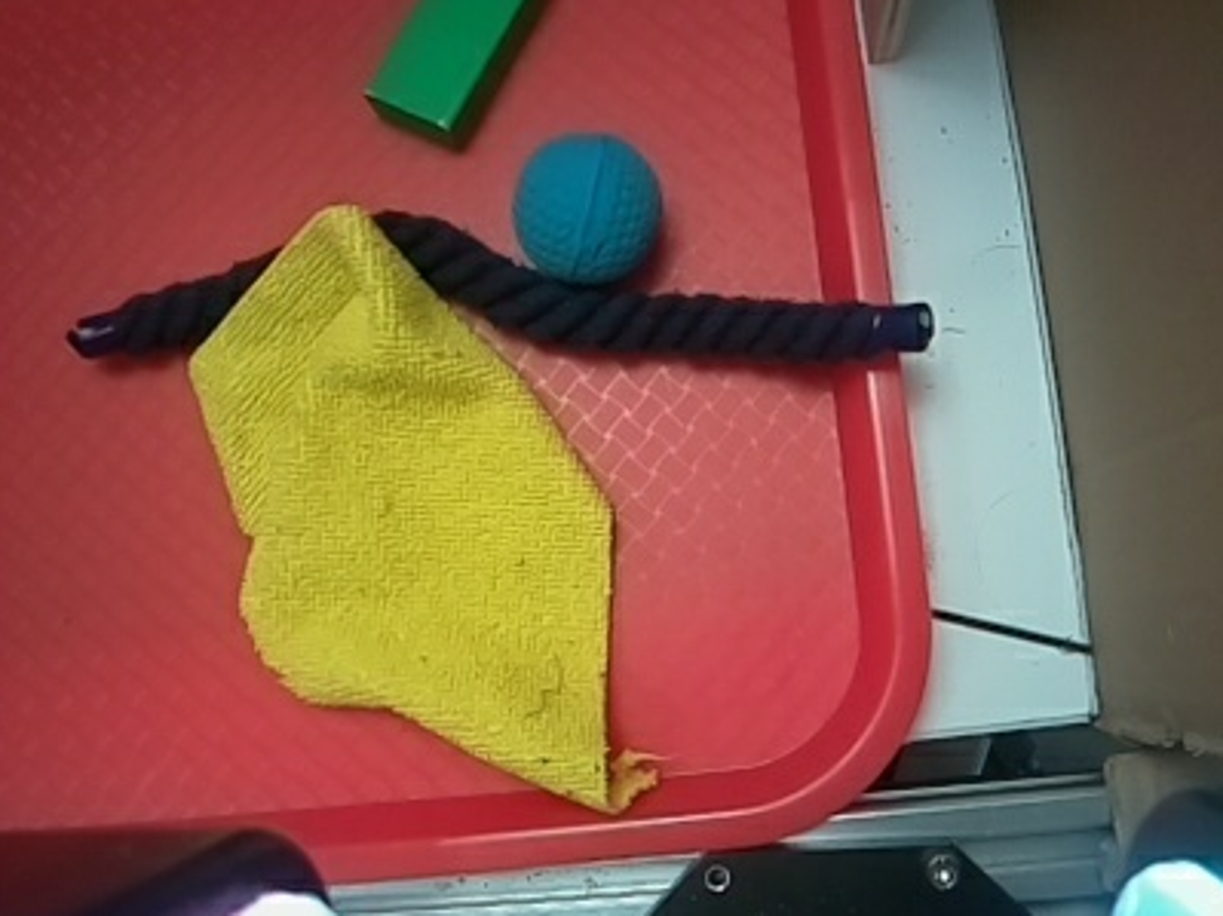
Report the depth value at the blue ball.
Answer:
About 26.5 cm
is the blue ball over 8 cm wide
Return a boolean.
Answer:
False
